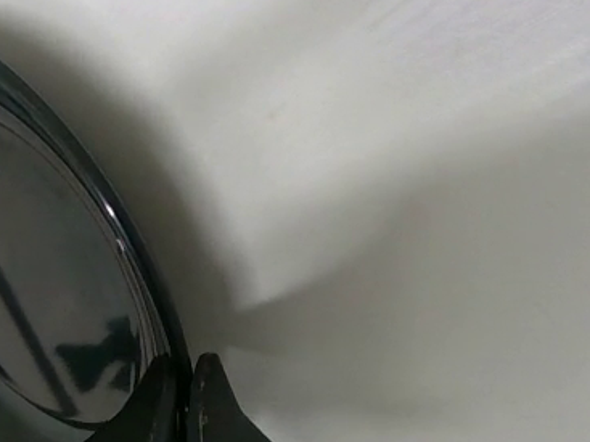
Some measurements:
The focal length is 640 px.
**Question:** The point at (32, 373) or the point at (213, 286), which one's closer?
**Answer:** the point at (213, 286)

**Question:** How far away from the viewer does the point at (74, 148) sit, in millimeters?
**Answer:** ~134 mm

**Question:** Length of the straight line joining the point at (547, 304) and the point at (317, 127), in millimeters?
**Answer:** ~52 mm

